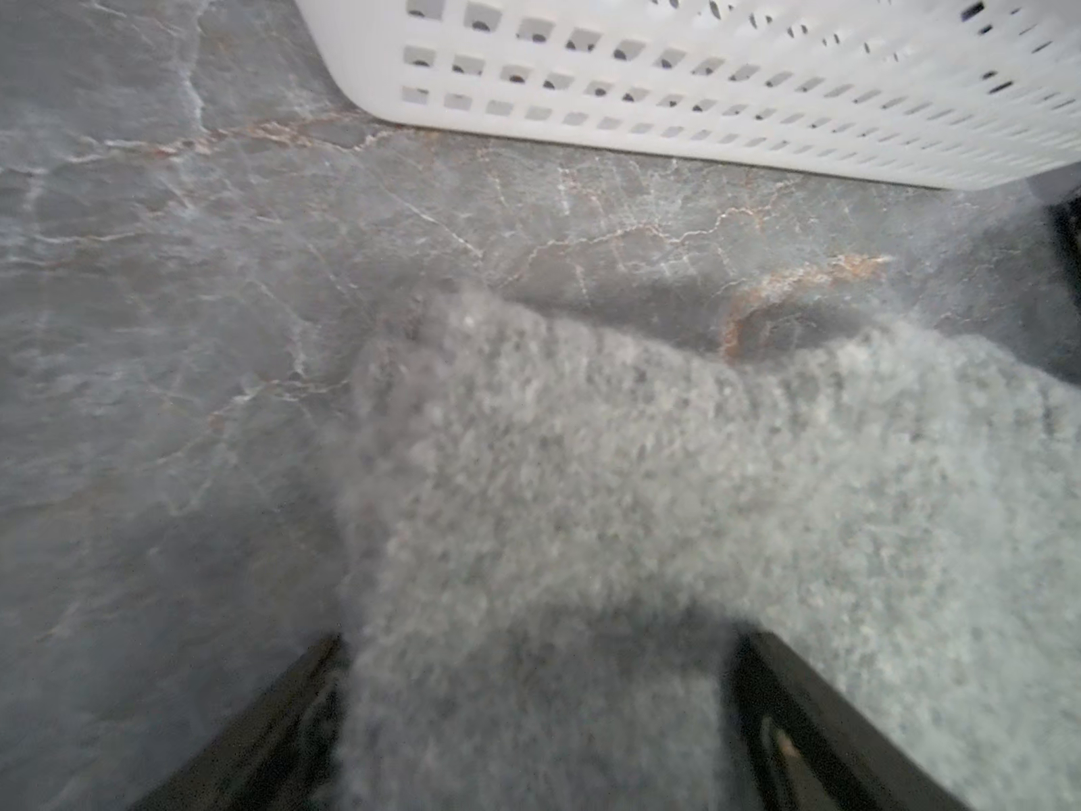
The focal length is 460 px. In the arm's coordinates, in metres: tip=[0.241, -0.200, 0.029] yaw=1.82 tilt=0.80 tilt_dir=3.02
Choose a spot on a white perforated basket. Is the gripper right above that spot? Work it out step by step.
White perforated basket: at (965, 94)
Where the gripper would land: (514, 639)
Error right in the picture ≈ 0.108 m
Error up in the picture ≈ 0.131 m
Picture right, in the arm's axes = (cos(yaw), sin(yaw)) = (cos(1.82), sin(1.82)) = (-0.247, 0.969)
Picture up, in the arm's axes = (-sin(yaw), cos(yaw)) = (-0.969, -0.247)
Move = error right · picture right + error up · picture up = 0.108 · (-0.247, 0.969) + 0.131 · (-0.969, -0.247) = (-0.154, 0.072) m
Target = tip + move = (0.241, -0.200) + (-0.154, 0.072) = (0.087, -0.128) m
Distance to move = √((-0.154)² + 0.072²) = 0.170 m
Lined up (within 0.02 m)? 0.170 ≥ 0.02, so no
